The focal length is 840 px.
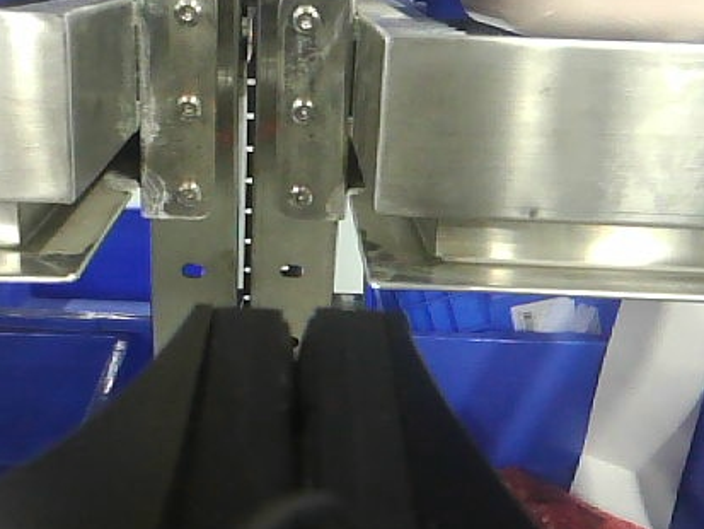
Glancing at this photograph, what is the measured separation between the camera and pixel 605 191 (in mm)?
310

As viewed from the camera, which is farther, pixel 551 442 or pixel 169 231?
pixel 551 442

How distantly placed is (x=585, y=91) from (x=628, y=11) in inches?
2.14

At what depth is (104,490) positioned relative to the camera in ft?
0.23

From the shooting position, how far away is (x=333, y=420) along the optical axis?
8.9 centimetres

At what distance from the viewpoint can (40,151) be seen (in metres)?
0.28

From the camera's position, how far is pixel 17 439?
3.114ft

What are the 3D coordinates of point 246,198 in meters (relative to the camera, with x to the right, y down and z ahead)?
(-0.055, -0.034, 0.433)

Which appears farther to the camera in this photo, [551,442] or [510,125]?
[551,442]

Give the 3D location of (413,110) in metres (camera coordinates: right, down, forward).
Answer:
(0.023, -0.057, 0.308)

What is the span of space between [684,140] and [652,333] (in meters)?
0.65

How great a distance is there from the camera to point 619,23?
12.84 inches

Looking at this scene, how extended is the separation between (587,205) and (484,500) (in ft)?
0.81

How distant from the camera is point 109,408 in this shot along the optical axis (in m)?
0.09

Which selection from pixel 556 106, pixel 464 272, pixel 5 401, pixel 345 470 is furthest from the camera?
pixel 5 401

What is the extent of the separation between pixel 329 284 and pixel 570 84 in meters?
0.25

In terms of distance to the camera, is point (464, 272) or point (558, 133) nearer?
point (558, 133)

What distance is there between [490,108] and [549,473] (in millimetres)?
782

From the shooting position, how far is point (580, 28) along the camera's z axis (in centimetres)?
34.0

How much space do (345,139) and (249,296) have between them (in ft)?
0.38

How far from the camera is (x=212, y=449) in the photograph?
3.29 inches

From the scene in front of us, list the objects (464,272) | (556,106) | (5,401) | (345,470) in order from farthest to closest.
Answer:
(5,401), (464,272), (556,106), (345,470)

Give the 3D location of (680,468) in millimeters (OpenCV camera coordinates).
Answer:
(352, 217, 971)
